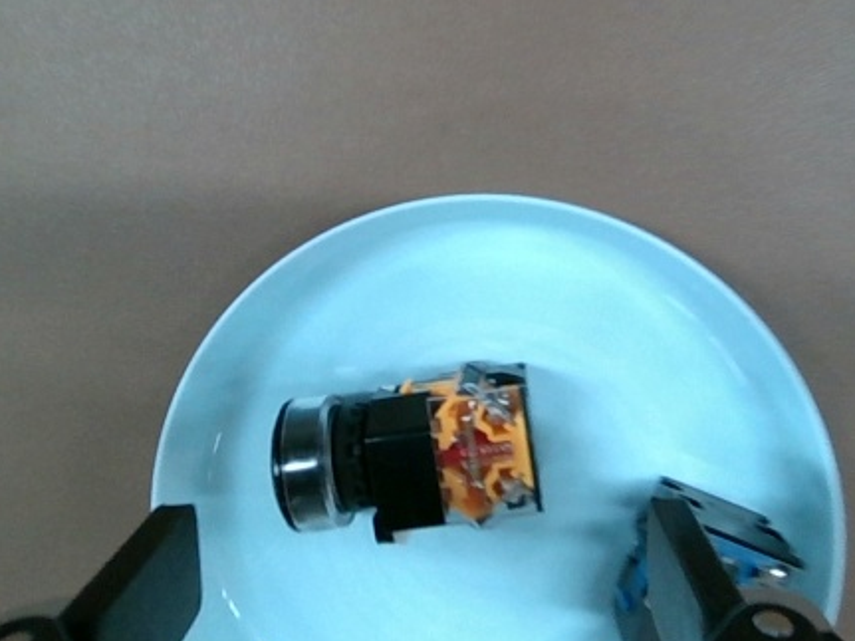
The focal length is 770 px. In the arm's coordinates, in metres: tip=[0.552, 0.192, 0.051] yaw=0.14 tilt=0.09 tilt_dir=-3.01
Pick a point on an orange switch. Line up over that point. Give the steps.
Orange switch: at (411, 453)
Going straight down, the gripper lands at: (444, 470)
Error right in the picture ≈ -0.008 m
Error up in the picture ≈ 0.004 m
Picture right, in the arm's axes = (cos(yaw), sin(yaw)) = (cos(0.14), sin(0.14)) = (0.990, 0.140)
Picture up, in the arm's axes = (-sin(yaw), cos(yaw)) = (-0.140, 0.990)
Move = error right * picture right + error up * picture up = -0.008 * (0.990, 0.140) + 0.004 * (-0.140, 0.990) = (-0.008, 0.003) m
New position = tip + move = (0.552, 0.192) + (-0.008, 0.003) = (0.544, 0.195) m
Distance to move = sqrt((-0.008)^2 + 0.003^2) = 0.009 m
Lined up before the move (within 0.02 m)? 0.009 < 0.02, so yes
